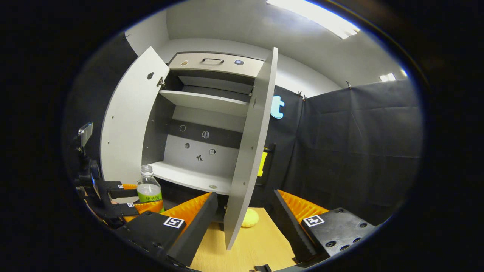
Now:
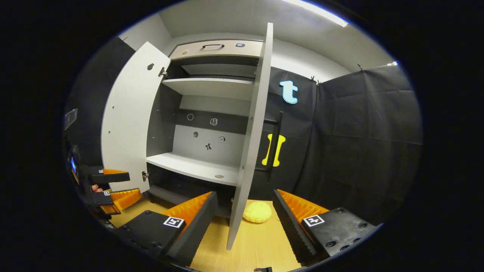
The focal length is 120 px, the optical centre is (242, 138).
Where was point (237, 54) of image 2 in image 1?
[236, 73]
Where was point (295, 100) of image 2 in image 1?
[281, 115]
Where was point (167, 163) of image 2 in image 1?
[161, 172]
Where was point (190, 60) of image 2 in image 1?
[188, 72]
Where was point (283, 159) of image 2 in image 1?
[266, 170]
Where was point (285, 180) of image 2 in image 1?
[269, 188]
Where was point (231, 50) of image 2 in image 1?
[230, 67]
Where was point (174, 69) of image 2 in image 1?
[171, 79]
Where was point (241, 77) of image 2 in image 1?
[234, 92]
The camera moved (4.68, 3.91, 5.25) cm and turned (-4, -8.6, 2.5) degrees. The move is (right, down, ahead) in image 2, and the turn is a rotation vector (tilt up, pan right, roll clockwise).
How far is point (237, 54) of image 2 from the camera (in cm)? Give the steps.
Same point in image 1: (236, 73)
Lens distortion: too large to triangulate
Estimated depth ≈ 40.7 cm
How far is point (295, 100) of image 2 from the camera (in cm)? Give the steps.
Same point in image 1: (281, 115)
Lens distortion: too large to triangulate
Estimated depth ≈ 99.2 cm
